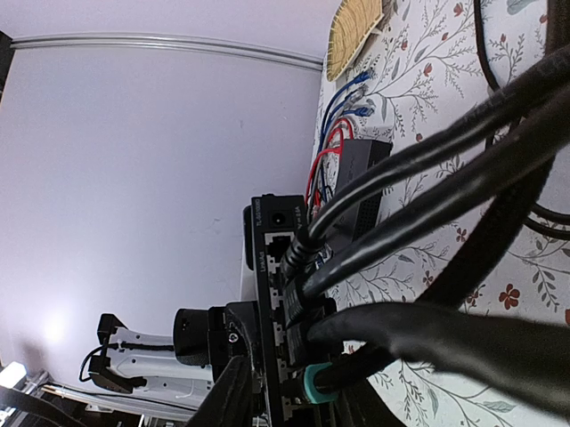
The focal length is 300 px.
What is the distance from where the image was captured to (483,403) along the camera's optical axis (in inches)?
5.88

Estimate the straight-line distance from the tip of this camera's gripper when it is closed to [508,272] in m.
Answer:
0.159

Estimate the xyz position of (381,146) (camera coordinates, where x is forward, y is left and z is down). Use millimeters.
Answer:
(342, -112, -77)

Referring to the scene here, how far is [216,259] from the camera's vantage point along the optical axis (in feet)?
2.423

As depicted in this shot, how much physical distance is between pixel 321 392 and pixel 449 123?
251 millimetres

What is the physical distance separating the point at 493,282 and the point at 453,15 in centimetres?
24.7

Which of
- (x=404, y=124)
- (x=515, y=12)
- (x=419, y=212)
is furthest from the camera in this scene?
(x=404, y=124)

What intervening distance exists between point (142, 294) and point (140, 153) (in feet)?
1.183

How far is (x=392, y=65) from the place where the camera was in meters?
0.350

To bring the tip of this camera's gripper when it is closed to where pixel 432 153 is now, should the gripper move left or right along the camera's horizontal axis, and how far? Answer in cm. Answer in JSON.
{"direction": "right", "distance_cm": 2.5}

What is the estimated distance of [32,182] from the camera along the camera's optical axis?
62.3 centimetres

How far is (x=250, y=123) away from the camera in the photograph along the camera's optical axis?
0.735 meters

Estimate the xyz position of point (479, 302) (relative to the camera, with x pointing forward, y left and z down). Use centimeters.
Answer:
(18.1, -13.8, 6.5)

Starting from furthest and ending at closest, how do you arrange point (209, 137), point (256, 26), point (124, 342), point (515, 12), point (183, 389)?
1. point (209, 137)
2. point (256, 26)
3. point (183, 389)
4. point (124, 342)
5. point (515, 12)

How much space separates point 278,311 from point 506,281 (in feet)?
0.509

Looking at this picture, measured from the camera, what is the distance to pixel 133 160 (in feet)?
2.240

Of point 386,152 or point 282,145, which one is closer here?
point 386,152

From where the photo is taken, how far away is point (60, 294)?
655mm

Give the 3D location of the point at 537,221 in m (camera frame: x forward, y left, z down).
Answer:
(0.142, -0.154, 0.006)

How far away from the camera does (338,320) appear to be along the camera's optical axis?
0.060 m

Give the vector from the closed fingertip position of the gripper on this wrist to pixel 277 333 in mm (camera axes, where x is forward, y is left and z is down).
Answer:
(15, 5, -6)

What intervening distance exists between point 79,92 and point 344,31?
67.7 cm

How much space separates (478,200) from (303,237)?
0.059 meters

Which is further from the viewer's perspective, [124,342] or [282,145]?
[282,145]

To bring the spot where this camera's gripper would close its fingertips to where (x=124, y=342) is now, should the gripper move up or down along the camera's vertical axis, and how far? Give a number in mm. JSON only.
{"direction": "down", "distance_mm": 121}

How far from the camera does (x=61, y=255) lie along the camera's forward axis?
653 millimetres

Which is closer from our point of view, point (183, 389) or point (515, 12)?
point (515, 12)
